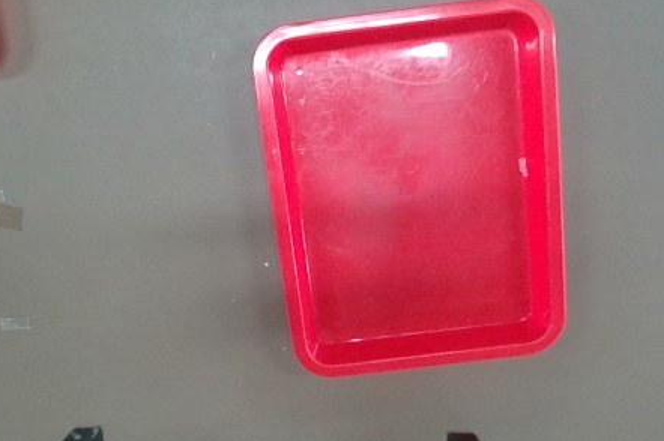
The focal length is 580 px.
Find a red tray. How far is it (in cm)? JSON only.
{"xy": [410, 122], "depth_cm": 54.3}
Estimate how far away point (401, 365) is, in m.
0.566
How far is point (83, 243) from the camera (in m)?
0.574
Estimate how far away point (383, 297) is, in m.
0.581
